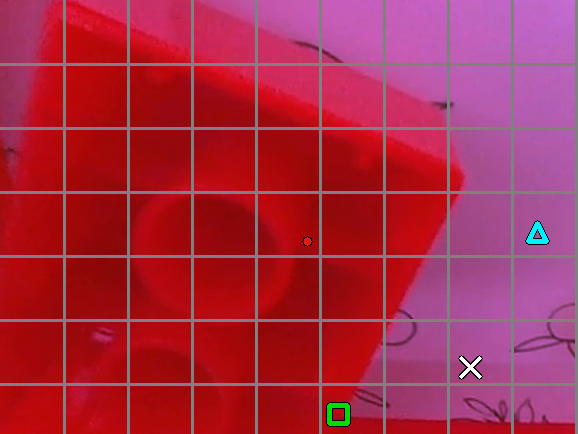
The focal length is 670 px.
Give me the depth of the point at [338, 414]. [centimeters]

6.0

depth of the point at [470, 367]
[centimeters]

8.4

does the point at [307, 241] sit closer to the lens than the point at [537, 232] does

yep

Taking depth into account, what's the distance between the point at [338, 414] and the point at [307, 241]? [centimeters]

1.7

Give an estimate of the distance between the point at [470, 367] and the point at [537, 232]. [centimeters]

2.1

